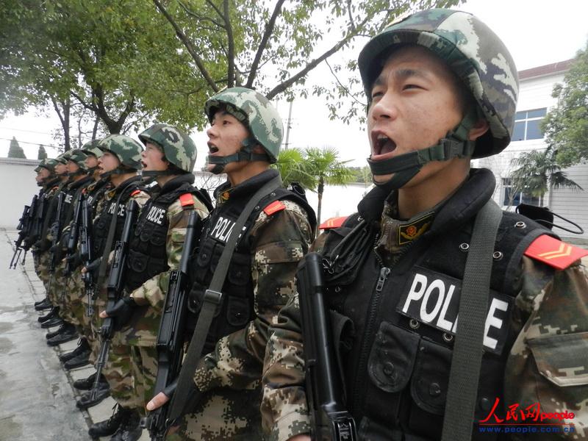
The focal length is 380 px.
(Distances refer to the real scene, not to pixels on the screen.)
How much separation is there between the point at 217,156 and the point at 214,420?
1556 mm

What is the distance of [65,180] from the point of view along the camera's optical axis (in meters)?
7.97

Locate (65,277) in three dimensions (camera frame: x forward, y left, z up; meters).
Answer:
(5.33, 3.23, -0.81)

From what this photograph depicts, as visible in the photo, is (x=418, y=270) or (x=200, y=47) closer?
(x=418, y=270)

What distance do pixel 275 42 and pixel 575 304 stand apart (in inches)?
253

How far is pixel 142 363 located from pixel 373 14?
5.18 meters

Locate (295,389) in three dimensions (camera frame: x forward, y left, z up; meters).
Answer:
(1.27, -0.01, -0.57)

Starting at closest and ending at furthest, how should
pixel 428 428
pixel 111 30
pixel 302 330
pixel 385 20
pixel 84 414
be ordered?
pixel 428 428 < pixel 302 330 < pixel 84 414 < pixel 385 20 < pixel 111 30

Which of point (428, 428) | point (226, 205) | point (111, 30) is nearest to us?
point (428, 428)

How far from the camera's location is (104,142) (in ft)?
15.9

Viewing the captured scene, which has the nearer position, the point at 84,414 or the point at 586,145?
the point at 84,414

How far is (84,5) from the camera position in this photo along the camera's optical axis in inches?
255

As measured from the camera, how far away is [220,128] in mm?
2521

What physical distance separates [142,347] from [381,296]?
7.90 feet

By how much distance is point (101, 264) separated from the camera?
3943mm

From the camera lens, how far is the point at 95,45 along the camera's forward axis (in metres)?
8.58

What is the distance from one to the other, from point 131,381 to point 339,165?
20.3 ft

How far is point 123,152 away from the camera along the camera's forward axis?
4.69 m

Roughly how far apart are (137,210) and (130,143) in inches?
61.7

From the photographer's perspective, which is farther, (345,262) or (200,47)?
(200,47)

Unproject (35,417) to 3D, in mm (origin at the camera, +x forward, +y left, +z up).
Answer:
(3379, 2320, -1772)

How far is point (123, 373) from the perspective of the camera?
10.9ft

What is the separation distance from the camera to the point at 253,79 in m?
5.41
